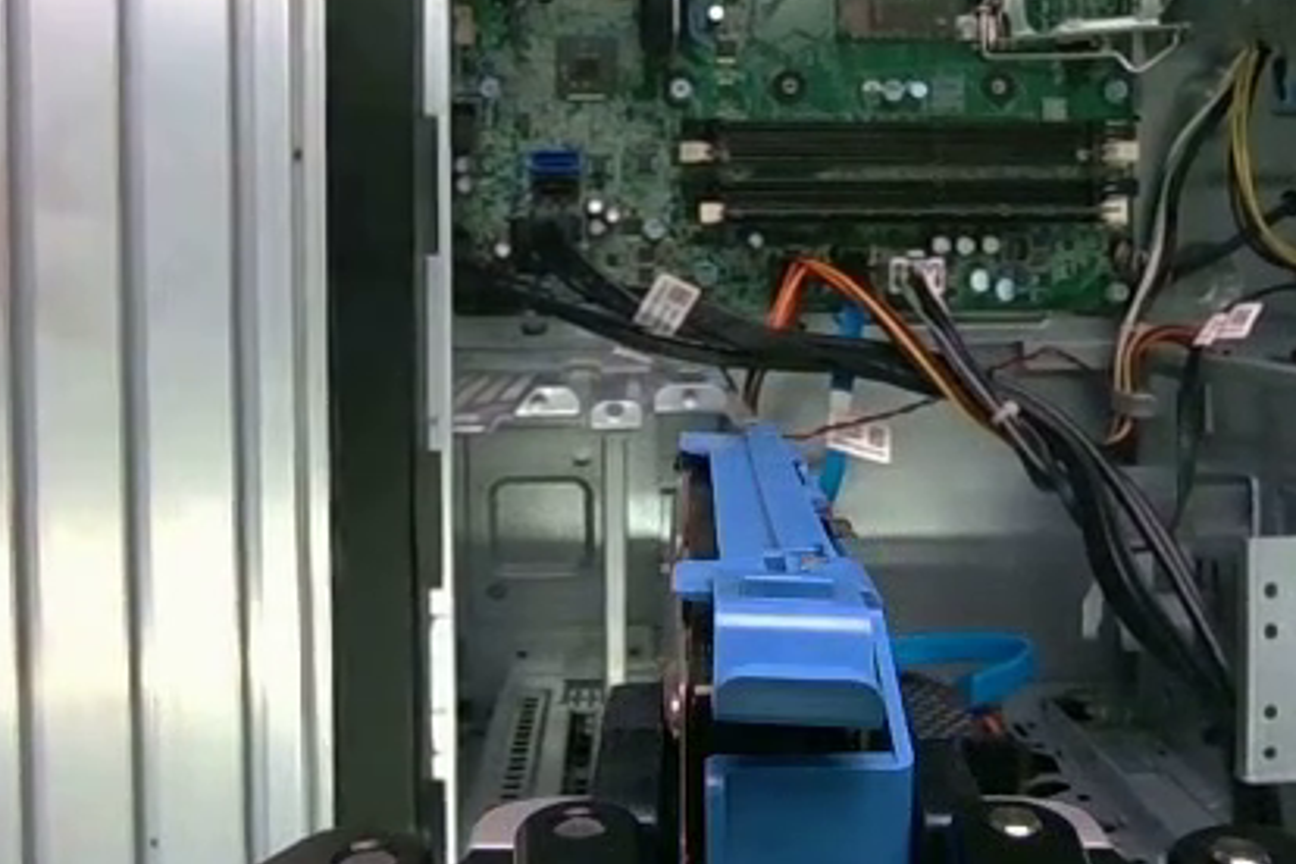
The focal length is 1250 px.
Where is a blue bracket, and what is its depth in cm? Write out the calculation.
Position in the image: (809, 815)
Opposite edges: (717, 723), (901, 707)
Span in pixels = sqrt((901 - 717)^2 + (723 - 707)^2) = 185 px
Actual span: about 2.0 cm
Depth = focal length * actual span / span in pixels = 1250 * 2.0 / 185 = 13.5 cm
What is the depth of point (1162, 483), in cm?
40.0
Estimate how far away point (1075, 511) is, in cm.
37.4
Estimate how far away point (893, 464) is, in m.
0.460
